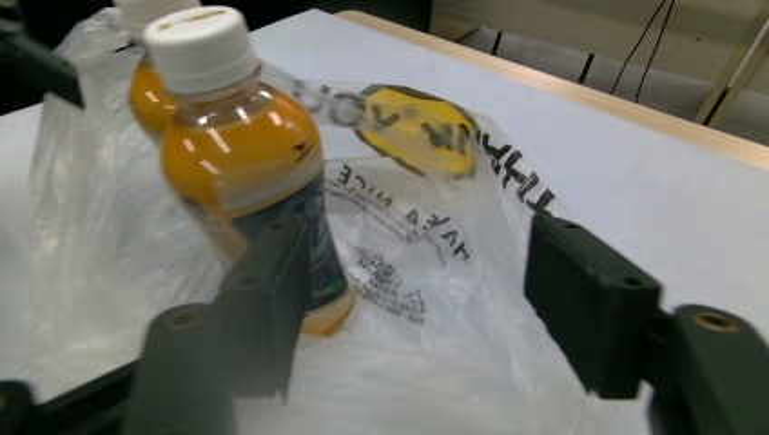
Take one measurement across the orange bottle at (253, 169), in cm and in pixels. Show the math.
Physical size ~ 5.5 cm
Opposite edges: (193, 211), (316, 127)
Size in pixels = sqrt((316 - 193)**2 + (211 - 127)**2) = 149 px
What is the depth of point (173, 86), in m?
0.126
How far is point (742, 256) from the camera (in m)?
0.242
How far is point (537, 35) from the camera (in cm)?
144.3
